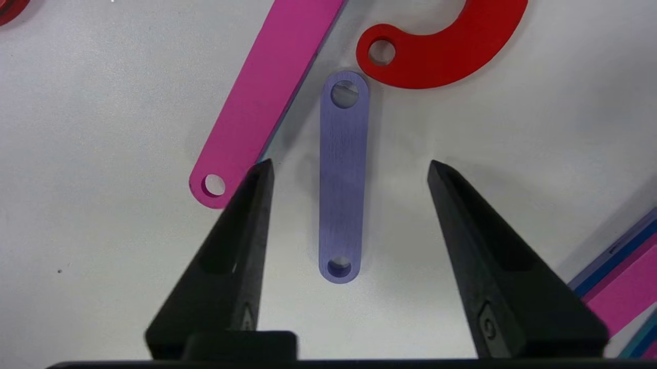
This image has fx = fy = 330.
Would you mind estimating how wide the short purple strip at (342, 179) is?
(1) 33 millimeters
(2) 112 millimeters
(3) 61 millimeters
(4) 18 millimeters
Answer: 4
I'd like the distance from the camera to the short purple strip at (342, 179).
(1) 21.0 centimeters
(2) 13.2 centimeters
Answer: 2
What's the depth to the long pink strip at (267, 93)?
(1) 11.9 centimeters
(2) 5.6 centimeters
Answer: 1
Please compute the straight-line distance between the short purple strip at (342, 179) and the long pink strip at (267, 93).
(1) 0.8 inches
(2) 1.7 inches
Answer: 2
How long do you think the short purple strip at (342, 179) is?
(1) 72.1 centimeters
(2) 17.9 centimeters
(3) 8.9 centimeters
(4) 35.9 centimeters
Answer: 3
